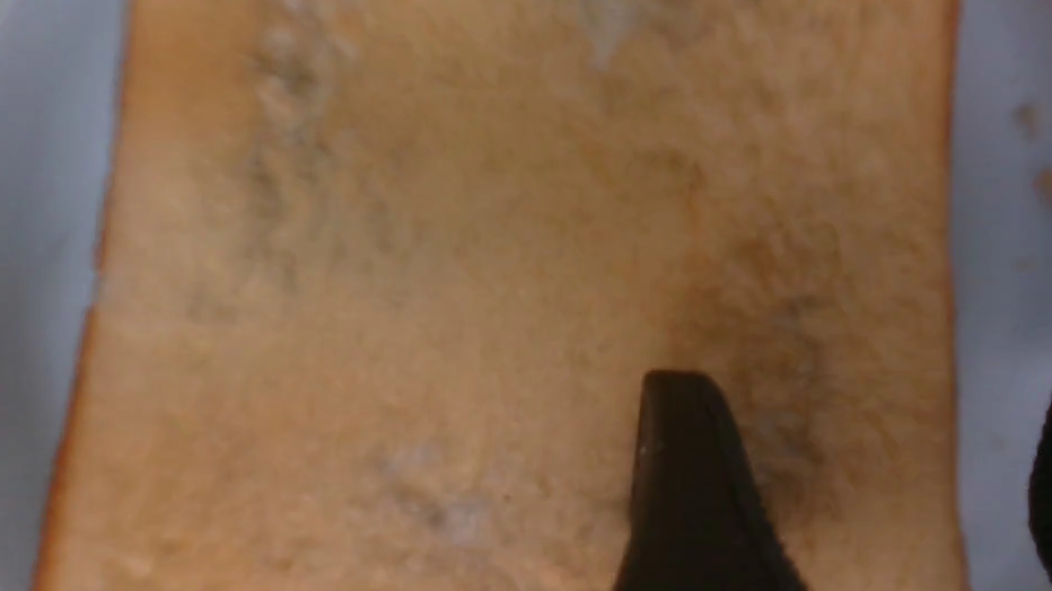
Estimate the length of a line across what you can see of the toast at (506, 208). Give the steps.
Real span ≈ 11.3 cm
Edge pixels: (106, 208), (947, 208)
Span in the image = 947 - 106 = 841 px
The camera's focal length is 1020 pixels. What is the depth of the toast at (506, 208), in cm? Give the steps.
Depth = focal length × real span / span in the image = 1020 × 11.3 / 841 = 13.7 cm
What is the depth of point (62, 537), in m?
0.13
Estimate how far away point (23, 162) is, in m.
0.17
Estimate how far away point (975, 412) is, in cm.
14.8
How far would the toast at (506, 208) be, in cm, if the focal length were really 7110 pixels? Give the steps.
Depth = focal length × real span / span in the image = 7110 × 11.3 / 841 = 95.5 cm
